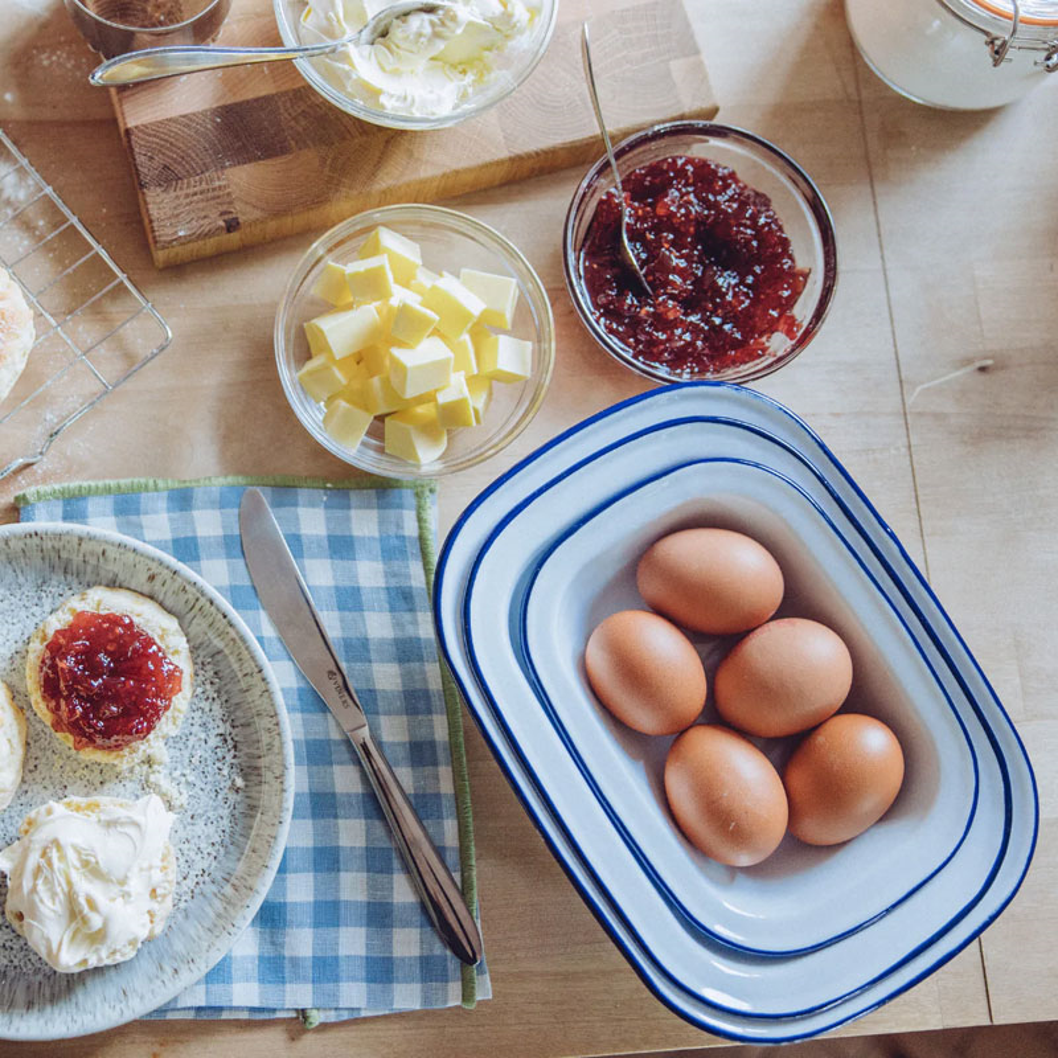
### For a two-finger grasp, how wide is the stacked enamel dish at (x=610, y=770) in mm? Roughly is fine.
175mm

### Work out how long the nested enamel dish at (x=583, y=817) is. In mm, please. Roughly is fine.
247mm

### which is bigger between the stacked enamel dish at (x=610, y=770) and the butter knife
The stacked enamel dish

